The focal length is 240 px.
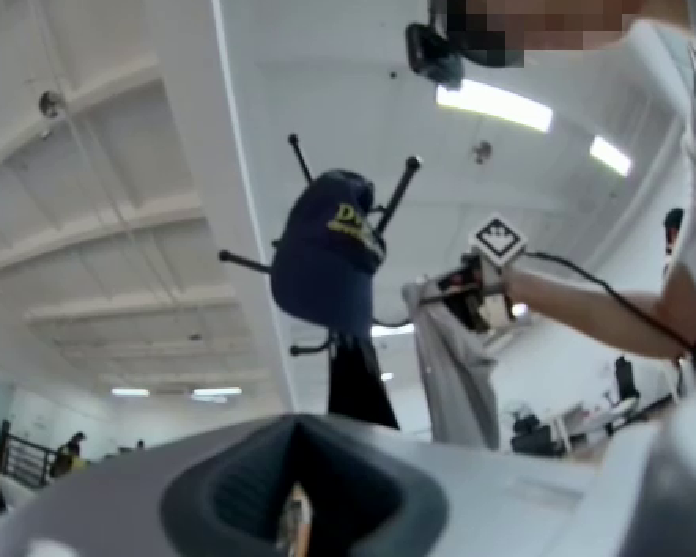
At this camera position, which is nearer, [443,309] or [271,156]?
[443,309]

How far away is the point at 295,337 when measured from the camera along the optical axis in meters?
4.379

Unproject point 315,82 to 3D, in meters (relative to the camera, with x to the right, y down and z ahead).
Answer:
(-0.203, -1.771, 1.824)

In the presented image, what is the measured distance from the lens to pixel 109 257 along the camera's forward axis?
91.32 inches

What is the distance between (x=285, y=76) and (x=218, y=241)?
1752 mm

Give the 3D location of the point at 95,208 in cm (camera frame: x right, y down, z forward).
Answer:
(-296.9, -95.3, 183.1)

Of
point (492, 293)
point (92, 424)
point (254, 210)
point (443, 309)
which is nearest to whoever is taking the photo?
point (492, 293)

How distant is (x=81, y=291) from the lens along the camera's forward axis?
2.479 metres

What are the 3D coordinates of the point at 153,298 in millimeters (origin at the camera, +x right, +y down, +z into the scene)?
(-3090, 277, 2997)

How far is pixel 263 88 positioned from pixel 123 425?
7.660 metres

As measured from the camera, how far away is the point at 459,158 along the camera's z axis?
271.7 centimetres

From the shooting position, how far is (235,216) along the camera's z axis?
0.963 meters

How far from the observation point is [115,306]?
2750mm

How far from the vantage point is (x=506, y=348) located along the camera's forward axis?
596.5cm

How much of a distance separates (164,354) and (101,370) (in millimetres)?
2395

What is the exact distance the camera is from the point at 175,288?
10.133 ft

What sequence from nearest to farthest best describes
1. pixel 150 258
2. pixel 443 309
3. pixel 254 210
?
pixel 443 309 < pixel 254 210 < pixel 150 258

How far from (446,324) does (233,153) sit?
882 mm

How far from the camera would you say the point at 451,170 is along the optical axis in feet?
9.291

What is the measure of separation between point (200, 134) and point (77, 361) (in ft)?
22.535

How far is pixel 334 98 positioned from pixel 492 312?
240.4 centimetres

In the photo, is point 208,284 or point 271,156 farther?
point 208,284

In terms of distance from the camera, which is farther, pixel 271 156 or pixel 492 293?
pixel 271 156
